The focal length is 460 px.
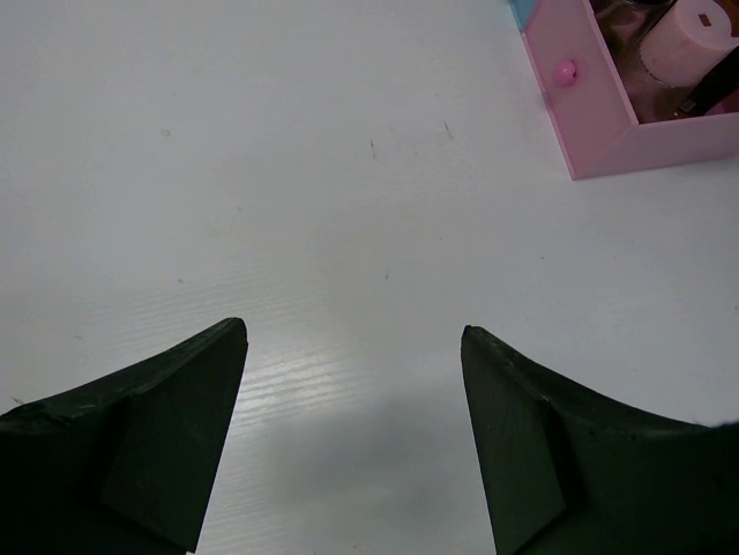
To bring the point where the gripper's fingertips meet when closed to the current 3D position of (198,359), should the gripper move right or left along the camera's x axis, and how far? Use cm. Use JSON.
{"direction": "left", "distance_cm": 3.5}

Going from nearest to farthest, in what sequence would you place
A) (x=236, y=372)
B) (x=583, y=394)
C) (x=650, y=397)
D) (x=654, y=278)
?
(x=583, y=394), (x=236, y=372), (x=650, y=397), (x=654, y=278)

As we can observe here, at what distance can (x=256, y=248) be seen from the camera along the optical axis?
316 mm

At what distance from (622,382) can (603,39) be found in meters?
0.238

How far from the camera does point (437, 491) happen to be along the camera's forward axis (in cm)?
28.6

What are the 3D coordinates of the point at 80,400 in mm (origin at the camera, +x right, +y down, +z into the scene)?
(-51, 21, 79)

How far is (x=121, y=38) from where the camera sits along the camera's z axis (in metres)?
0.351

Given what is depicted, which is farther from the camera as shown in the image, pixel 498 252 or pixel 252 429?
pixel 498 252

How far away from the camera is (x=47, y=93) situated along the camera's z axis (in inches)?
13.02

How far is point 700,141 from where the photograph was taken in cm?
33.8

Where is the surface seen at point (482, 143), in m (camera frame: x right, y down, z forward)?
(0.090, -0.110, 0.362)

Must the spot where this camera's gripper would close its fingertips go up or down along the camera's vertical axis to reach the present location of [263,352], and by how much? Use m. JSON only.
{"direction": "down", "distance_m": 0.029}

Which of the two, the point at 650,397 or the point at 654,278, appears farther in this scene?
the point at 654,278

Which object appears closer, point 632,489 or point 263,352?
point 632,489

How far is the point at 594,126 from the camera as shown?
330 millimetres

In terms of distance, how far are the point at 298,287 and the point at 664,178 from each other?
12.38 inches

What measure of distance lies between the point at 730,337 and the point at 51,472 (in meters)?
0.424

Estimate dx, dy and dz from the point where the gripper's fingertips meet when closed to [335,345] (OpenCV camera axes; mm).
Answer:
(-17, 26, 155)

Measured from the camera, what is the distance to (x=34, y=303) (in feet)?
0.947

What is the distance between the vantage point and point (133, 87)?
1.117 ft

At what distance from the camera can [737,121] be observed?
1.046 feet

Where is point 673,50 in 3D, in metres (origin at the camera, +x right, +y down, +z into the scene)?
(0.190, -0.144, 0.280)

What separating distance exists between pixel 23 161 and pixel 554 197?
391mm

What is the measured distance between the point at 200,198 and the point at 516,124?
25.6 cm

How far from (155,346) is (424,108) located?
26.8 cm

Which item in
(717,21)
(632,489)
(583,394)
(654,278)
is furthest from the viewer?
(654,278)

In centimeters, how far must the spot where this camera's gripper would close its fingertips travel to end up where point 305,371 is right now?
15.7
